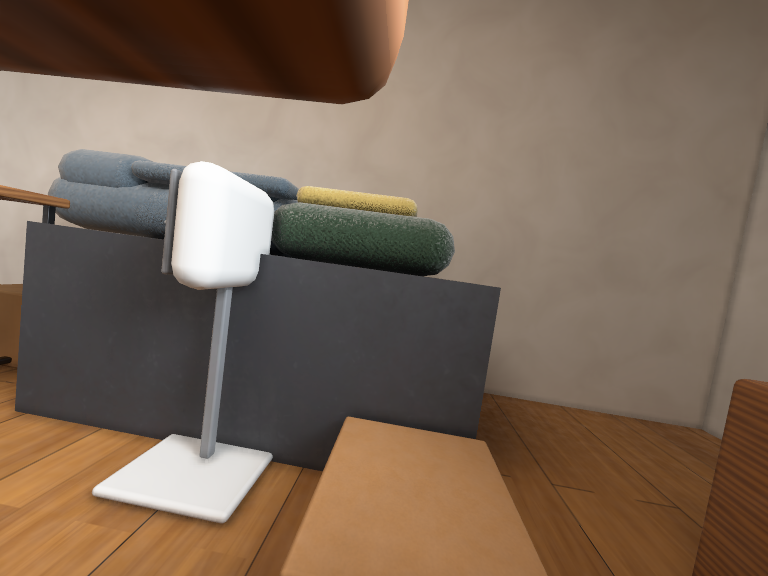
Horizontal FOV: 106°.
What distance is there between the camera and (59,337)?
103.6cm

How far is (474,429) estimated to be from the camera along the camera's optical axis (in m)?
0.93

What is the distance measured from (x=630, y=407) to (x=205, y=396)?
235.7 cm

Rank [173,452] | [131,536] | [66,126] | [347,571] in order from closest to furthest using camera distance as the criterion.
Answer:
[347,571] < [131,536] < [173,452] < [66,126]

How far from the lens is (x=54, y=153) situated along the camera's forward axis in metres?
2.06

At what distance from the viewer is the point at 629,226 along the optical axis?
177.5 centimetres

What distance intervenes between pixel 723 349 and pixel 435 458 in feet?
7.01

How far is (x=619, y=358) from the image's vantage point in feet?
5.96

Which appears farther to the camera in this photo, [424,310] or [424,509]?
[424,310]

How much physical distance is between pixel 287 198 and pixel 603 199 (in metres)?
1.86

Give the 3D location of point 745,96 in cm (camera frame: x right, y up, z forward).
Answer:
(211.0, 111.8, 168.9)

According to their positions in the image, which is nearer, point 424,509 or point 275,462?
point 424,509

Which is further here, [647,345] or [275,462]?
[647,345]

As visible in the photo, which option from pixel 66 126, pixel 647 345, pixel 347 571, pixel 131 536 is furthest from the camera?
pixel 66 126

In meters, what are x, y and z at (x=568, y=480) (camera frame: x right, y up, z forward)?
(0.712, -0.743, 1.117)

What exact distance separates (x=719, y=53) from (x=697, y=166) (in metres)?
0.65

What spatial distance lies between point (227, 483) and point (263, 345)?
0.40 m

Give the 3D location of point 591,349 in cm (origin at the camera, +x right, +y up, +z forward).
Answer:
(131.2, -38.9, 182.9)

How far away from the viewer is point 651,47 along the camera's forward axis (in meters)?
1.72

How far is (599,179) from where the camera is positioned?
1.77m

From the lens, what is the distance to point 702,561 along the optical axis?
2.124 ft

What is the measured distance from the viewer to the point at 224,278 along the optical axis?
31.48 inches

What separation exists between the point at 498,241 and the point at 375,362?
1.29 metres
